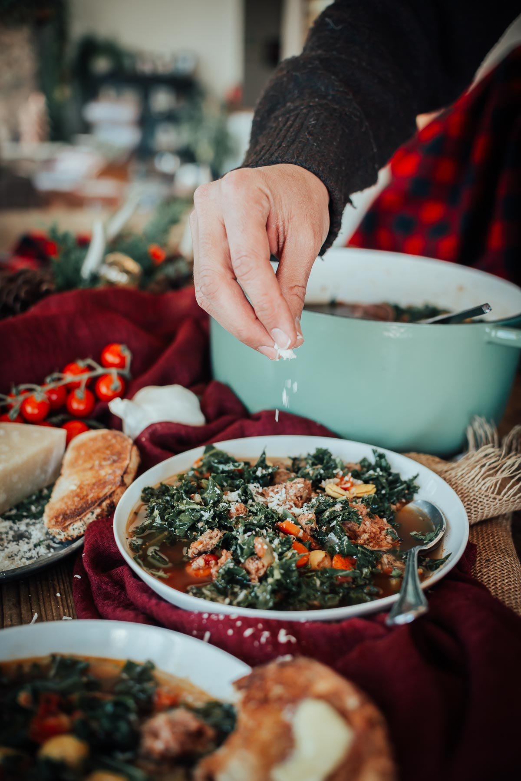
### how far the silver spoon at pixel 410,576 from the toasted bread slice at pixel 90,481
About 25.2 cm.

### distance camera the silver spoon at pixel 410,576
About 48.0 cm.

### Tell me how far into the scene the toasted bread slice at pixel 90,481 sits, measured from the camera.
About 60.4 cm.

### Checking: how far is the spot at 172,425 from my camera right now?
About 68.4 cm.

